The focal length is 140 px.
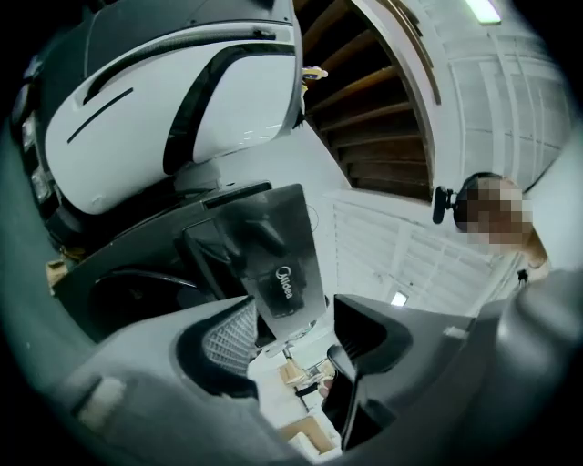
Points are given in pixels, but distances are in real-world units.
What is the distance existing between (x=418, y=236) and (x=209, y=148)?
223.9 cm

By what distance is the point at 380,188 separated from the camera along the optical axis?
1702 millimetres

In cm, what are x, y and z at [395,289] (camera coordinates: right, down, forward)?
(176.4, 100.6, 193.6)

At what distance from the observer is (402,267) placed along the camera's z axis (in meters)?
1.815

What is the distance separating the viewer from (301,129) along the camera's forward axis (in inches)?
57.69

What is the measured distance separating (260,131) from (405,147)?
4.428ft

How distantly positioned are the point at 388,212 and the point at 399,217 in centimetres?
16.3

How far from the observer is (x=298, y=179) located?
5.820ft

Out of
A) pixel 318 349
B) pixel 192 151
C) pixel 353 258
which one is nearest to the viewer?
pixel 192 151

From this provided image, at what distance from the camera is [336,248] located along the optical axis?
11.453 feet

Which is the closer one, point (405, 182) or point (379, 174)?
point (405, 182)

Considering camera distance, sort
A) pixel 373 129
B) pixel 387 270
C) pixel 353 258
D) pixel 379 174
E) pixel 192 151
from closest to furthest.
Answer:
pixel 192 151
pixel 373 129
pixel 379 174
pixel 387 270
pixel 353 258

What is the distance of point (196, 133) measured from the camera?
0.270m

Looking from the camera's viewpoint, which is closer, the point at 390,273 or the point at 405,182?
the point at 405,182

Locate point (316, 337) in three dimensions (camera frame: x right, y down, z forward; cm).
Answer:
(88.0, 392.8, 432.9)

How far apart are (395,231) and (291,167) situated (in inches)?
69.03

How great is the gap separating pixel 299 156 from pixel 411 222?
1.570m

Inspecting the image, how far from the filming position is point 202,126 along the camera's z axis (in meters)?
0.262

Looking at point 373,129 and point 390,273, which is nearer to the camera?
point 373,129

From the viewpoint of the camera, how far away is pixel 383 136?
38.18 inches

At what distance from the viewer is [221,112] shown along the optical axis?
26.4cm

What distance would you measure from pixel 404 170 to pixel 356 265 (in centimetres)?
231.2

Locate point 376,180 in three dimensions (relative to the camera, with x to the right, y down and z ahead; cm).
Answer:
(118.0, -71.6, 170.2)
